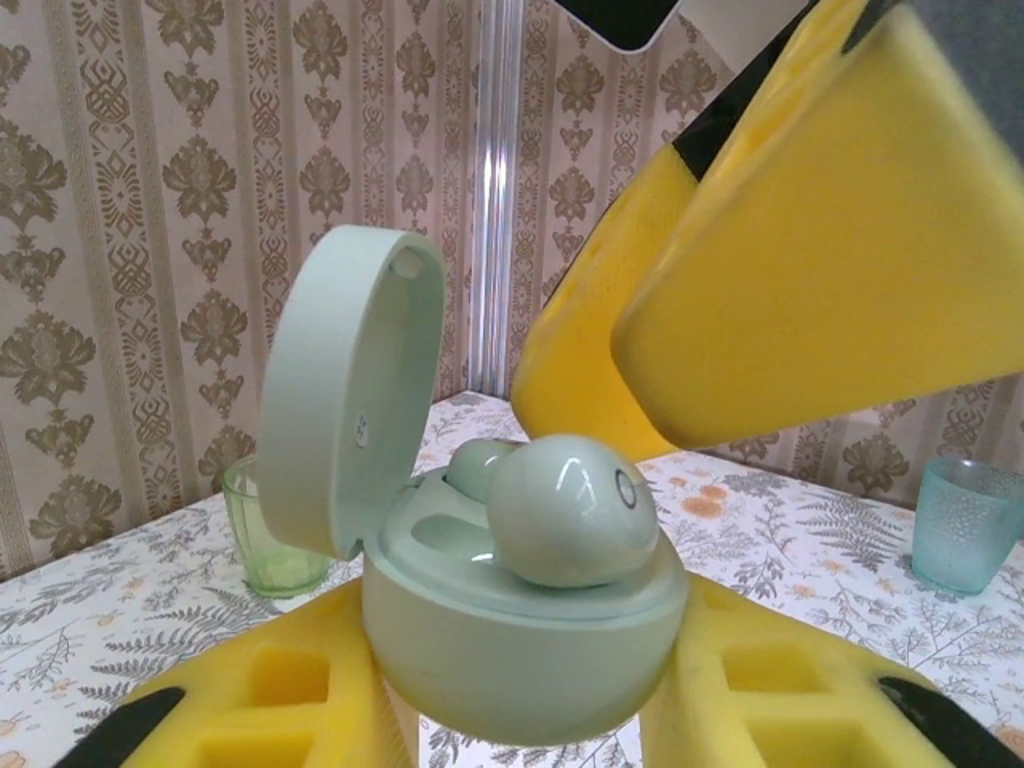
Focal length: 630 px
1. Could you tell me the width of the mint-green earbud located at x=568, y=509 in millimetres? No need to be exact.
Just about 19 millimeters.
2. Between the pale blue cup located at x=968, y=519 and the mint-green charging case located at x=512, y=642, what's closest to the camera?
Closer: the mint-green charging case
